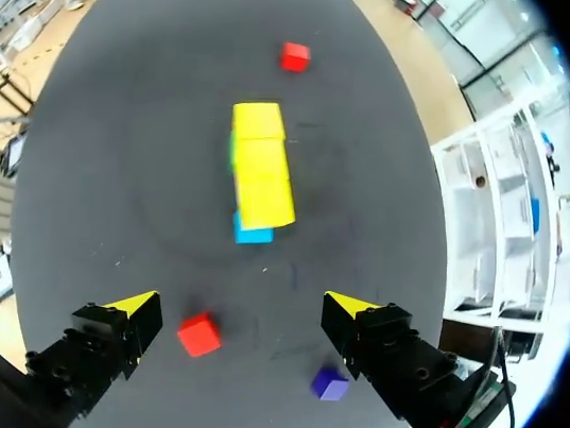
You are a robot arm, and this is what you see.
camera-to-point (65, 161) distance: 16.8 centimetres
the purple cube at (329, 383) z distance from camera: 19.9 centimetres
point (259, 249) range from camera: 22.5 centimetres
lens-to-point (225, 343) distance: 20.1 centimetres
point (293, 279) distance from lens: 23.1 centimetres
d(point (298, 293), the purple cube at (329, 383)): 11.9 centimetres
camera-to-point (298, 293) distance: 23.1 centimetres
